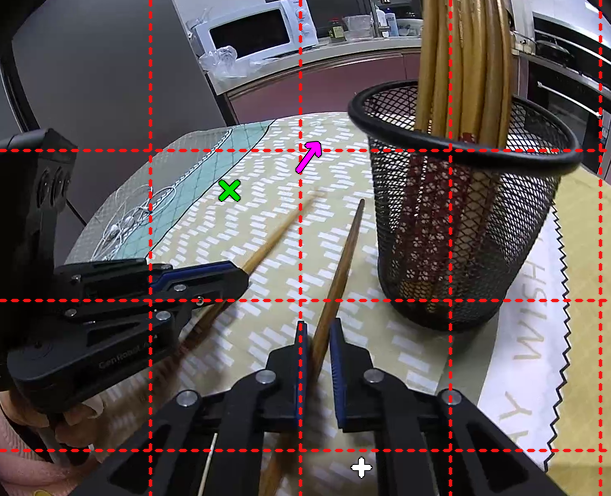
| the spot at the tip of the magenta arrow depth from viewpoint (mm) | 273 |
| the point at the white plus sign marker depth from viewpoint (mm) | 79 |
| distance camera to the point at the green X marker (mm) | 264 |
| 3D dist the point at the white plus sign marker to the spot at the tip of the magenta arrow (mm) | 290 |
